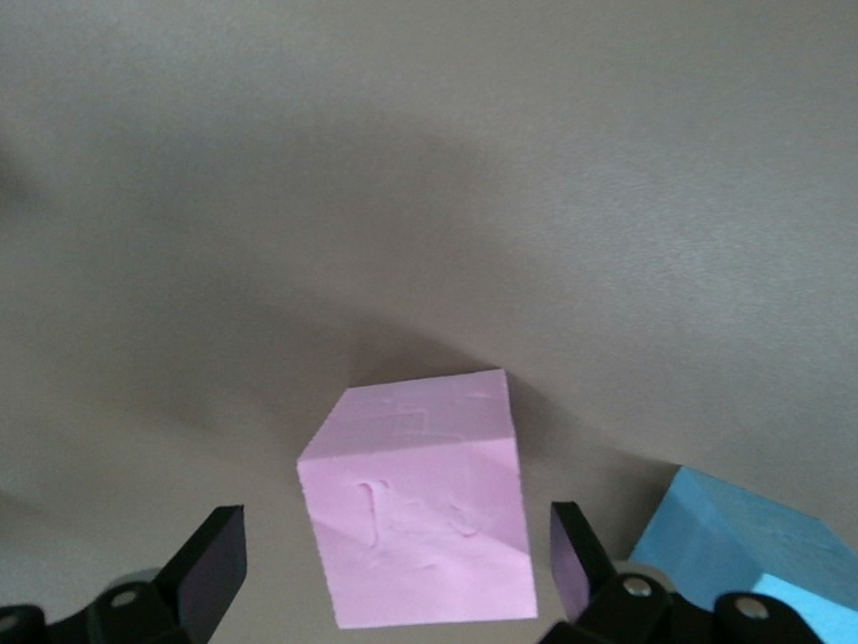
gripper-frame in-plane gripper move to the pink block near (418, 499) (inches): right: 0.3, up: 0.5
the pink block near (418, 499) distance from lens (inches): 5.6
